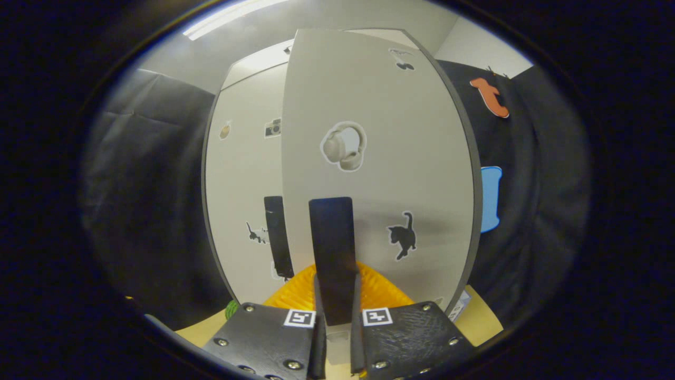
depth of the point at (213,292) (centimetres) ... 33.7
